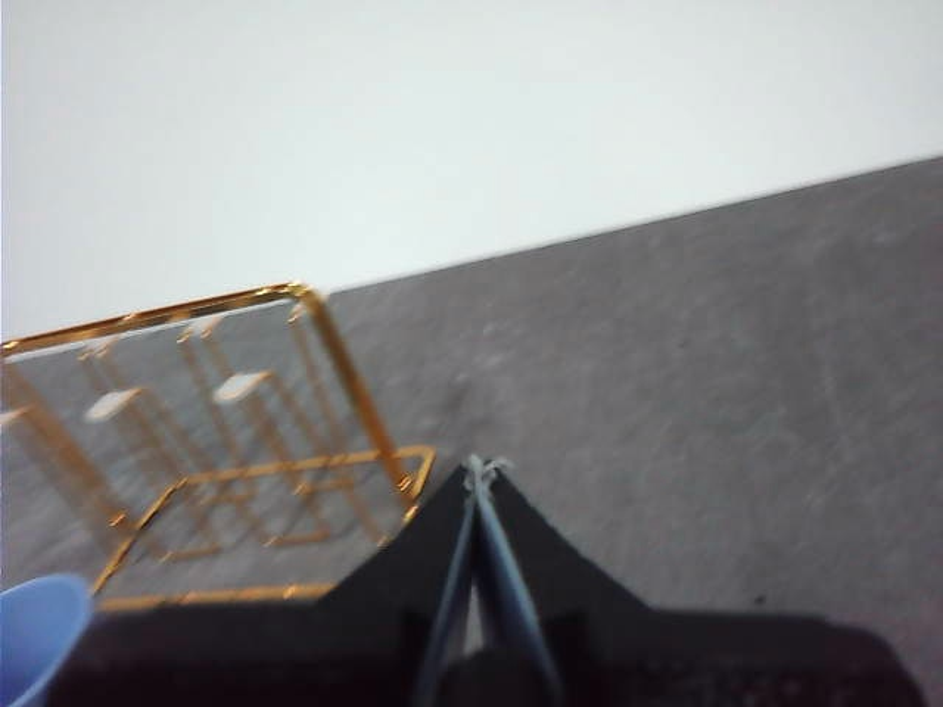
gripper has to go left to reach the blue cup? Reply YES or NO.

YES

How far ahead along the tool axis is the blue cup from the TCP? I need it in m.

0.130

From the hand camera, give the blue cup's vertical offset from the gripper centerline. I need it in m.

0.152 down

